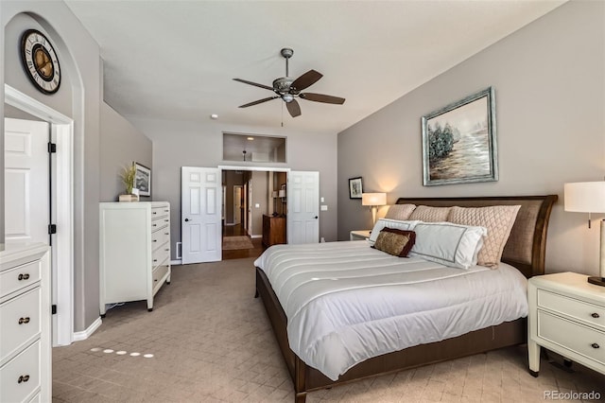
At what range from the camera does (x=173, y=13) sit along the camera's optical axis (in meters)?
2.18

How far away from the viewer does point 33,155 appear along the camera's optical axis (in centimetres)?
209

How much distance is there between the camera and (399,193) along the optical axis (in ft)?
13.3

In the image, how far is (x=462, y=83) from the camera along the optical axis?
296cm

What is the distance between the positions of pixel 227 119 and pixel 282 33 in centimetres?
295

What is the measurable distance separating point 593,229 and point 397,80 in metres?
2.53

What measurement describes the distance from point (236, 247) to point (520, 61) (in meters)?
6.51

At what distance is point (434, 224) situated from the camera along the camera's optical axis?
8.31 ft

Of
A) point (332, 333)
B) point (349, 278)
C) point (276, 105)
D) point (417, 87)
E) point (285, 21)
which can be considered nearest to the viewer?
point (332, 333)

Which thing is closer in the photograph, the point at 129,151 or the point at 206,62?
the point at 206,62

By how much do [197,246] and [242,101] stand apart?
300 cm

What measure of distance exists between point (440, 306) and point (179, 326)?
94.6 inches

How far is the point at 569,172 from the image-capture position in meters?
2.08

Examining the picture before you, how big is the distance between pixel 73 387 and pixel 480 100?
431 cm

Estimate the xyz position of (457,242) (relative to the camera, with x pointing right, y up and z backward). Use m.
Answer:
(1.32, -0.35, -2.18)

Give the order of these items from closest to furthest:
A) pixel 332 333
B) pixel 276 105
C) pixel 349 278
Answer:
pixel 332 333 < pixel 349 278 < pixel 276 105

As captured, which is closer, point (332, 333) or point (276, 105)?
point (332, 333)

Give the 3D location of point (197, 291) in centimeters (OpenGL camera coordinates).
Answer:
(-147, -126, -355)

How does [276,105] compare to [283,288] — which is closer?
[283,288]

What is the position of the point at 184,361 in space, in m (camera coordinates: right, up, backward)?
(-0.93, -1.26, -2.01)

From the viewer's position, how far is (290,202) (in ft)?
19.1

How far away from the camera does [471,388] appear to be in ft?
5.65

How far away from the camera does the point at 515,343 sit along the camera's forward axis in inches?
78.4
